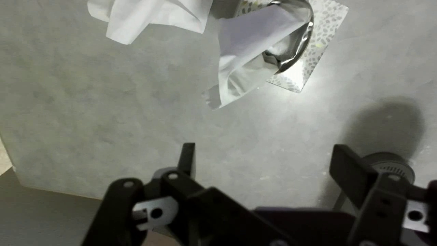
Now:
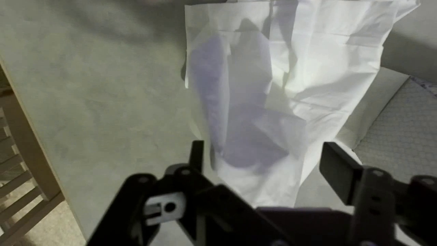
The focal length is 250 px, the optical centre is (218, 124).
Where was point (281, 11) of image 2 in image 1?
out of view
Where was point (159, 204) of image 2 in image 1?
on the gripper
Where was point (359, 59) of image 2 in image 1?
out of view
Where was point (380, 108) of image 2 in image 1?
out of view
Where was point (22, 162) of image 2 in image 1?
out of view
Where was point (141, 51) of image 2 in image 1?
out of view
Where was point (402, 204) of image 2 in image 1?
on the gripper
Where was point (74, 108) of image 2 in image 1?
out of view
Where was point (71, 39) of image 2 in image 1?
out of view
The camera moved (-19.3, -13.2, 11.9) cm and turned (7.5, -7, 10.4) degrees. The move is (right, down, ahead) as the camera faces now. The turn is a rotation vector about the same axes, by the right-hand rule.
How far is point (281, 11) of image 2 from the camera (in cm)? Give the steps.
In image 1: out of view, so can't triangulate
Depth by eye ≈ 26.0 cm
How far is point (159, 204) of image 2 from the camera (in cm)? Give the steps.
In image 1: it moves with the camera, so can't triangulate
Depth by eye ≈ 11.1 cm
